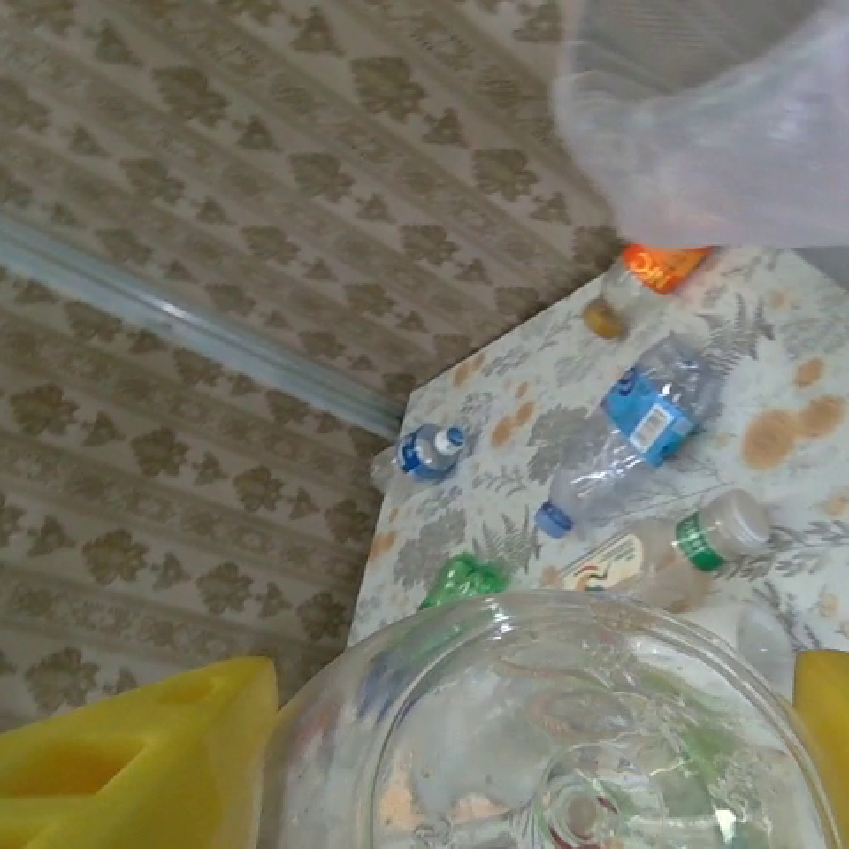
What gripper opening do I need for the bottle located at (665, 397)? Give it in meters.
0.069 m

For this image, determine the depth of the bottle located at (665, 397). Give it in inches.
21.1 in

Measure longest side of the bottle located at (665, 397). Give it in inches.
7.7 in

